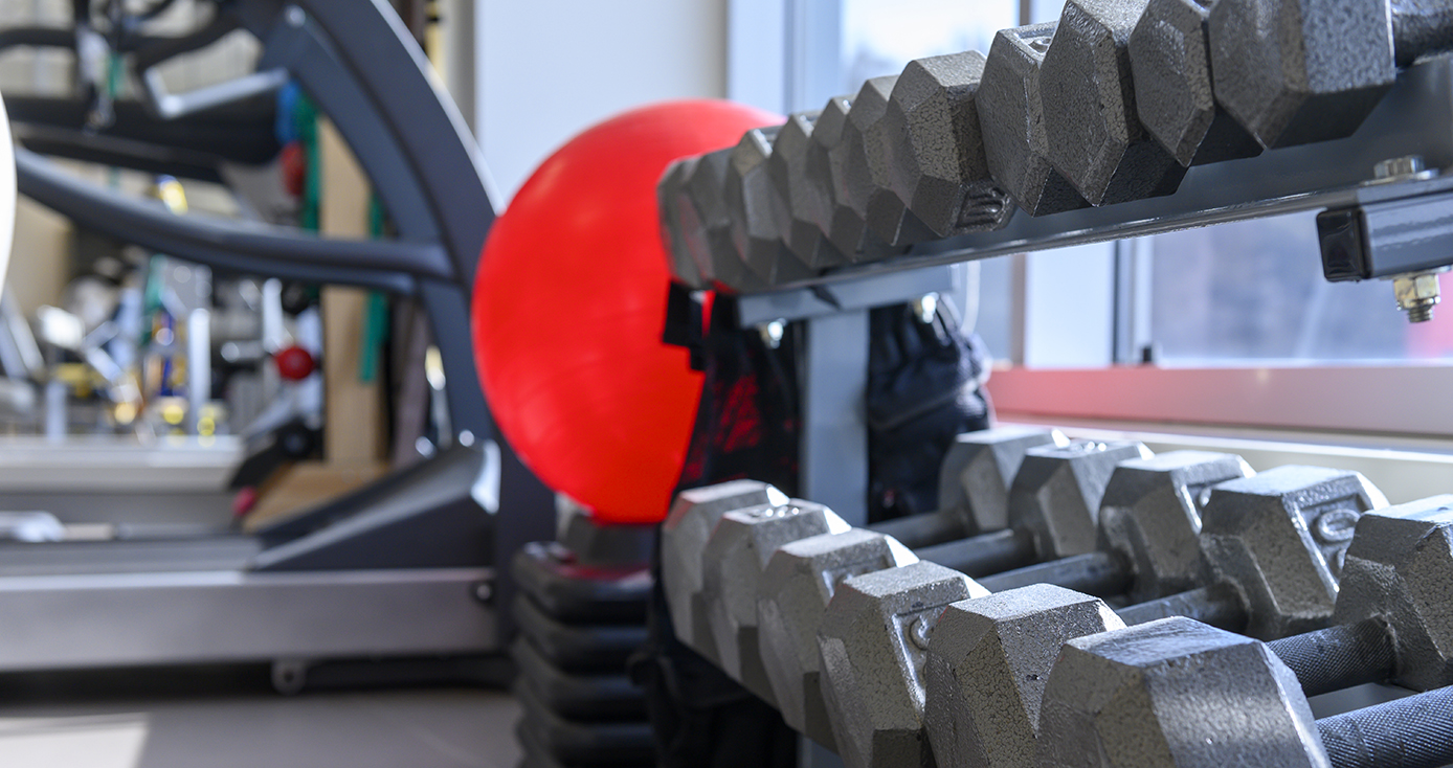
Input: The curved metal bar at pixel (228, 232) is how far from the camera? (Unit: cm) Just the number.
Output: 268.6
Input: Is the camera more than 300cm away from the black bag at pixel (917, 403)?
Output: No
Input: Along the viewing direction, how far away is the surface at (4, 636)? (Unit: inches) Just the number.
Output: 92.2
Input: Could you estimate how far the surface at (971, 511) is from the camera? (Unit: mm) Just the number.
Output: 1386
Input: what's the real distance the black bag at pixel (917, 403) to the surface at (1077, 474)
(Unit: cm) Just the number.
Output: 25.3
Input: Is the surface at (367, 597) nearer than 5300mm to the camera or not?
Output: Yes
